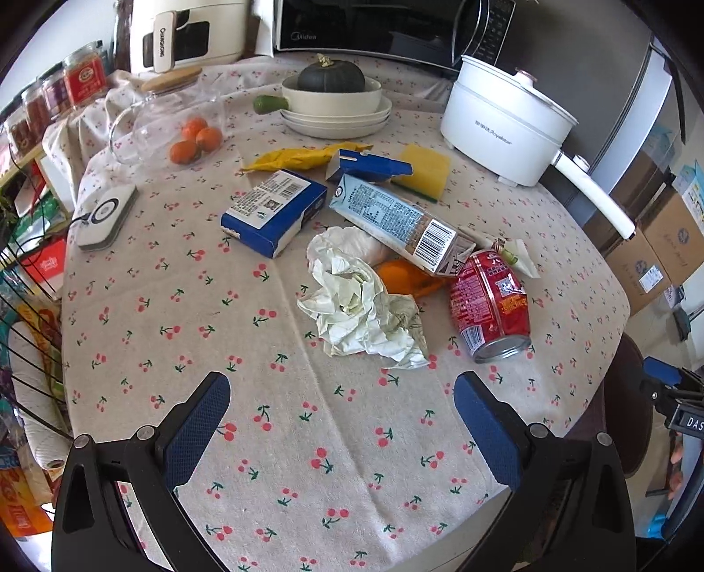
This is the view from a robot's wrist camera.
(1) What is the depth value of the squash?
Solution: It's roughly 0.283m from the lens.
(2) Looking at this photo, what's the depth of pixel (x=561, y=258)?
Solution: That's 0.289m.
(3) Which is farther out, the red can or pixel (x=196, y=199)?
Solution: Pixel (x=196, y=199) is more distant.
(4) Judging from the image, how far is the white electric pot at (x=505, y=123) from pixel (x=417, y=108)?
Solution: ~0.242m
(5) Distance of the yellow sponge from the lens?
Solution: Looks like 0.278m.
